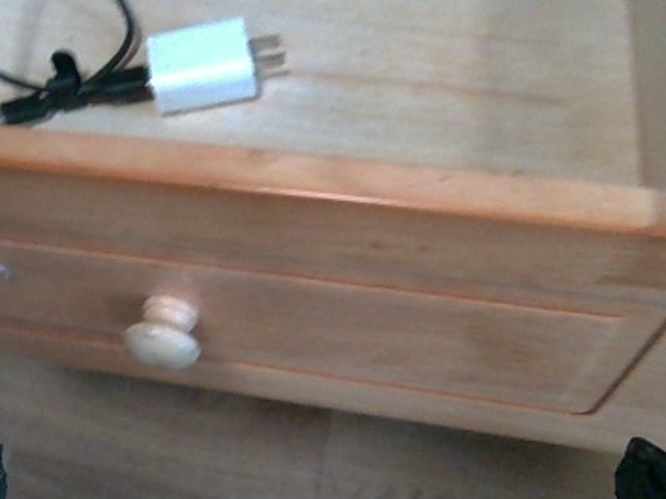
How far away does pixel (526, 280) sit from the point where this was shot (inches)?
8.0 inches
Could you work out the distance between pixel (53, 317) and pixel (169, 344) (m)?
0.065 metres
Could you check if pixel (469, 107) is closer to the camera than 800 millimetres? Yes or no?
yes
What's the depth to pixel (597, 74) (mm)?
352 millimetres
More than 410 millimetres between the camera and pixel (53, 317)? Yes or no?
no
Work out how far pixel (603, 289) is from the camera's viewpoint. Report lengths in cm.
20.2 centimetres
